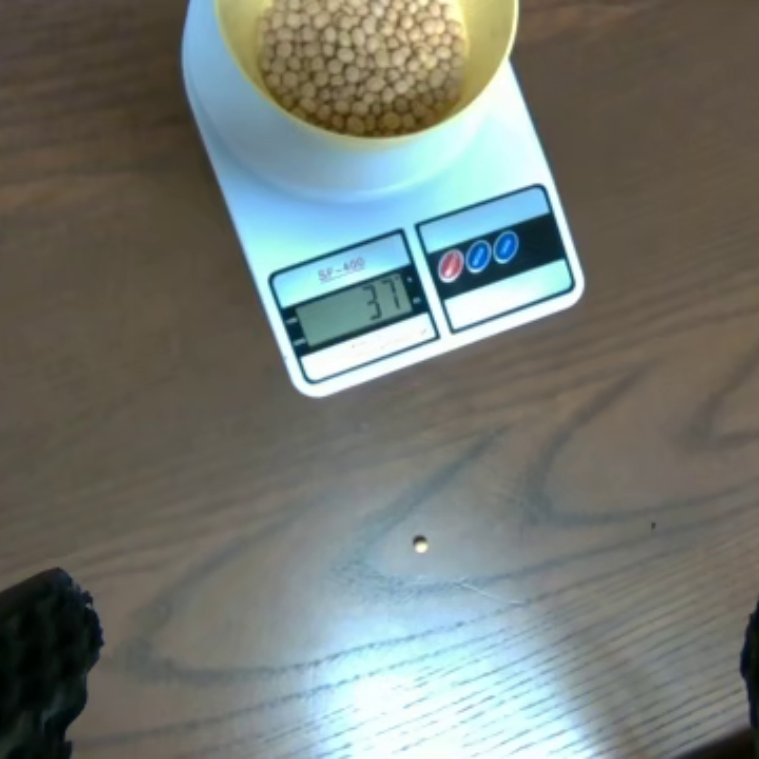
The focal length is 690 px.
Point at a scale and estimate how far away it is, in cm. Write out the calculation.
Location: (410, 251)
Edges: (230, 209), (523, 103)
Apparent size = √((523 - 230)² + (209 - 103)²) = 312 px
Real size ≈ 15.0 cm
Depth = focal length · real size / apparent size = 690 · 15.0 / 312 = 33.2 cm
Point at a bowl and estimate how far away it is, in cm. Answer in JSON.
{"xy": [485, 55], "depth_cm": 29.3}
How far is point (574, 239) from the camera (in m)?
0.360
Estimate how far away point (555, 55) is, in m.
0.363
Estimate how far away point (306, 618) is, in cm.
33.6
